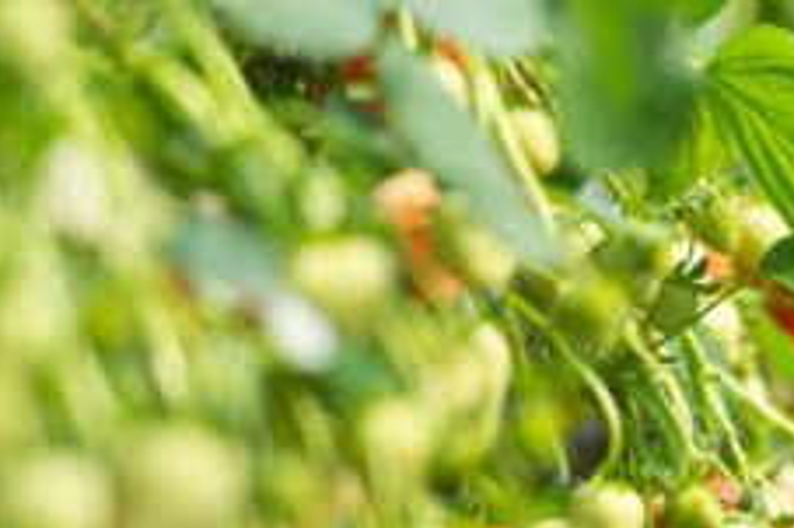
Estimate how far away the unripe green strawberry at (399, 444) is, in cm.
130.2
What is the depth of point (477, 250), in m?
1.365
